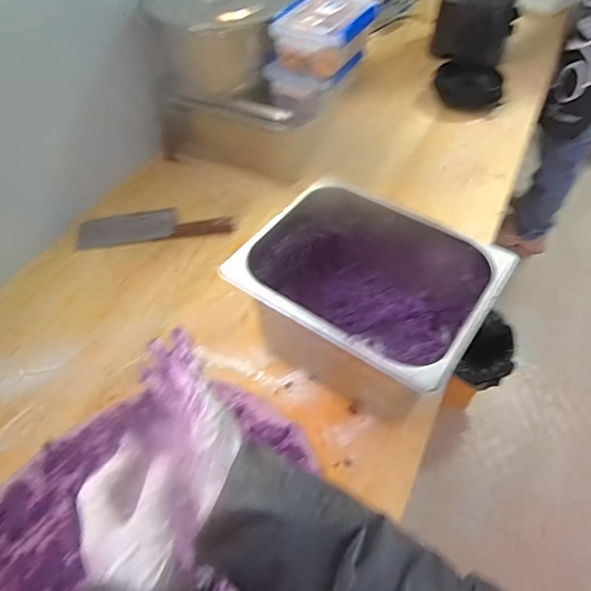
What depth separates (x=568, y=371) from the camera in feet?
5.284

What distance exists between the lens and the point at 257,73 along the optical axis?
918 millimetres

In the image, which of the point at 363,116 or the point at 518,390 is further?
the point at 518,390

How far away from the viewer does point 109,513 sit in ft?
1.162

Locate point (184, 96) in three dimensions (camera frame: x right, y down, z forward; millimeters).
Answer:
(-236, -422, 976)

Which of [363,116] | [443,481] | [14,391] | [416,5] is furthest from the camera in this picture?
[416,5]

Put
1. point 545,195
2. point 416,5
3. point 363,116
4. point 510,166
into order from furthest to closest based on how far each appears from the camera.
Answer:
point 545,195, point 416,5, point 363,116, point 510,166

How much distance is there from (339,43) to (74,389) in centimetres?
72.2

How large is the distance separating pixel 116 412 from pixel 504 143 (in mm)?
999

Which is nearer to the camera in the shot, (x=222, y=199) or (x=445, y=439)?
(x=222, y=199)

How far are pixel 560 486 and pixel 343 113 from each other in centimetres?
123.5

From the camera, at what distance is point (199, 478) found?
0.358m

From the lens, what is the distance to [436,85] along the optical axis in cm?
122.0

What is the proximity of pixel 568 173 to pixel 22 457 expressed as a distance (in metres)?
1.765

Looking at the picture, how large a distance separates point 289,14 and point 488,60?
80.6cm

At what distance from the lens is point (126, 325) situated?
77.6 centimetres

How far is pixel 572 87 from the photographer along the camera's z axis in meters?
1.448

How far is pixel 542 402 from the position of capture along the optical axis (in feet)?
4.894

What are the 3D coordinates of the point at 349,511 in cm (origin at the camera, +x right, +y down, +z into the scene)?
(4.0, 15.8, 33.7)

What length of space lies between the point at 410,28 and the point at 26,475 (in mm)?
1608

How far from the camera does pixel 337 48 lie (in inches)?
31.69

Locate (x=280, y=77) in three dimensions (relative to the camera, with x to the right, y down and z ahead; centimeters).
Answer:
(-2.9, -42.7, 90.5)

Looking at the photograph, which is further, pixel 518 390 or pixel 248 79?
pixel 518 390
